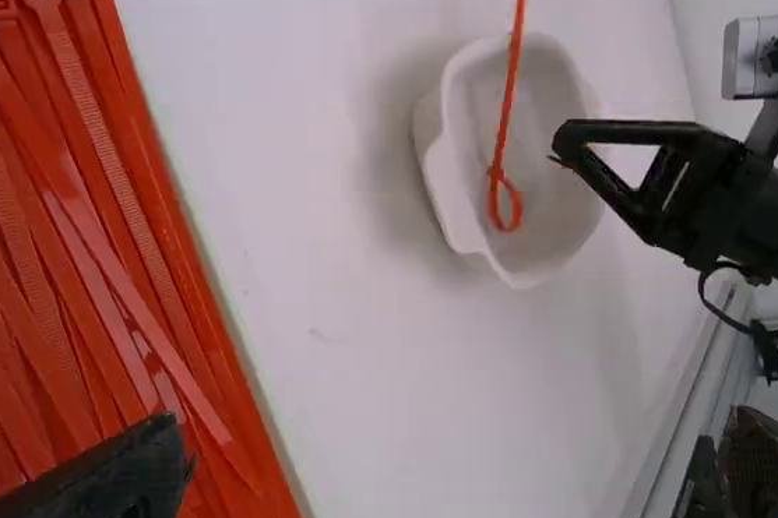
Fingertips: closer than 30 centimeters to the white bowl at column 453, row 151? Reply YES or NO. YES
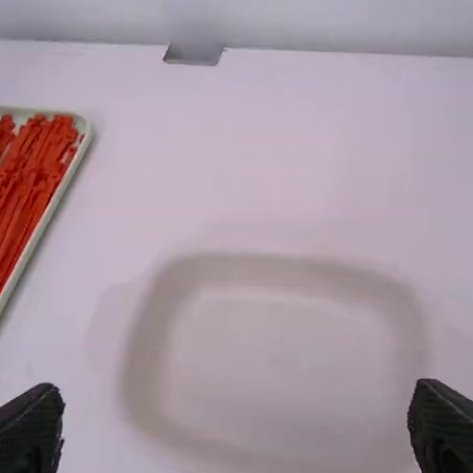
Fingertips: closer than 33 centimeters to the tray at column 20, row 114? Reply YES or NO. NO
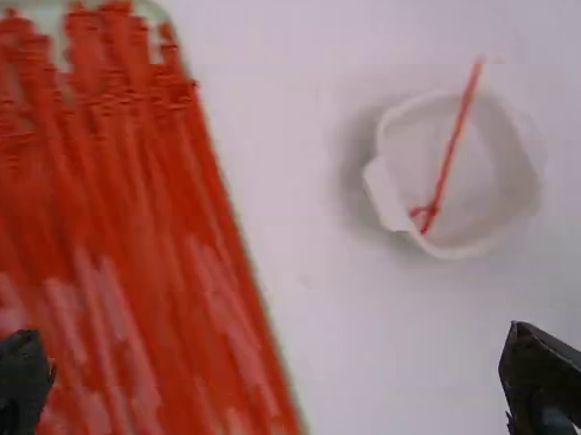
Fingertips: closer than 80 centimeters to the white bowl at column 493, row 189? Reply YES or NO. YES
